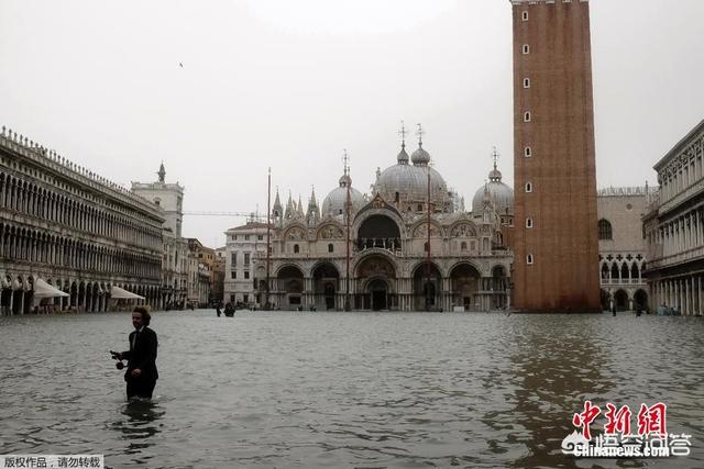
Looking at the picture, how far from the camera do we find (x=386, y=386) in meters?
11.9

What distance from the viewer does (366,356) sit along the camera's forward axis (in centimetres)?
1761

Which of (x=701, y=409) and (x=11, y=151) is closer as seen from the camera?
(x=701, y=409)

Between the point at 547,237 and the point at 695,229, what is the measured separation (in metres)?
17.3

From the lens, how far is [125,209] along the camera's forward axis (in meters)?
73.9

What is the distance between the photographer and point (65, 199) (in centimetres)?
5841

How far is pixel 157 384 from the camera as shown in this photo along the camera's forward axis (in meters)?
11.9

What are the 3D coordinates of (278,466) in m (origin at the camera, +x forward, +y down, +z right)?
(6.57, 1.90, -0.60)

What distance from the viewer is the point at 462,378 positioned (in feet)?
42.3

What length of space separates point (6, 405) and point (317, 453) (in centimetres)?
469

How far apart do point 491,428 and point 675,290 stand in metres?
49.8

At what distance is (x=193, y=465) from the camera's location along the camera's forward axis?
6609mm

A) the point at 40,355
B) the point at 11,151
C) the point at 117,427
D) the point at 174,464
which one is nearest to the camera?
the point at 174,464

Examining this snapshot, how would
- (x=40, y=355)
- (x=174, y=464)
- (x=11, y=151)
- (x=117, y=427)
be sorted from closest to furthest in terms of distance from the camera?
(x=174, y=464) < (x=117, y=427) < (x=40, y=355) < (x=11, y=151)

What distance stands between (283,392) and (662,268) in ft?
162

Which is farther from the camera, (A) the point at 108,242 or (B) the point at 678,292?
(A) the point at 108,242

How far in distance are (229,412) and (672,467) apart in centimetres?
499

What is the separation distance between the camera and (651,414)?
27.3 feet

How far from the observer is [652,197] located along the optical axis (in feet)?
237

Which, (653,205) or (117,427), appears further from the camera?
(653,205)

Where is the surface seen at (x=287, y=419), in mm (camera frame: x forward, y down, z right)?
(8914, 2054, -715)

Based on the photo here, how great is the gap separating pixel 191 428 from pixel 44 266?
161ft

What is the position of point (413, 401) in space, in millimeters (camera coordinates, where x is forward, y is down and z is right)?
(10219, 2130, 778)
